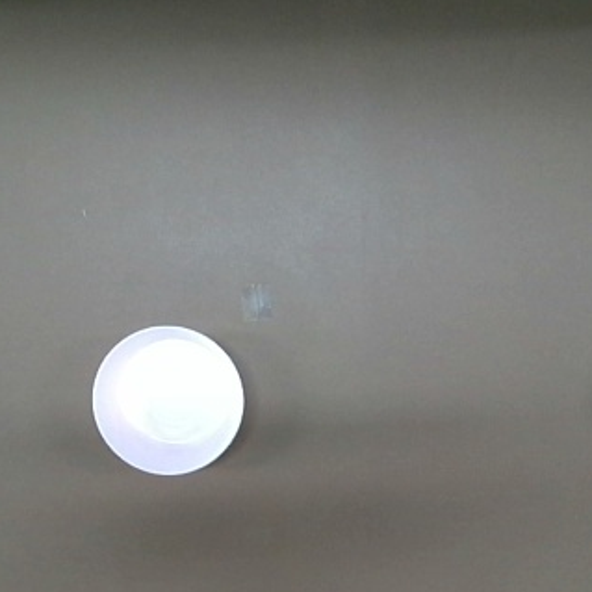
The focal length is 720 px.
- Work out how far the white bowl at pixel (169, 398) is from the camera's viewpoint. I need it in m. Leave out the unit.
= 0.606
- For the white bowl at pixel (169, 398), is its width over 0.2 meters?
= no
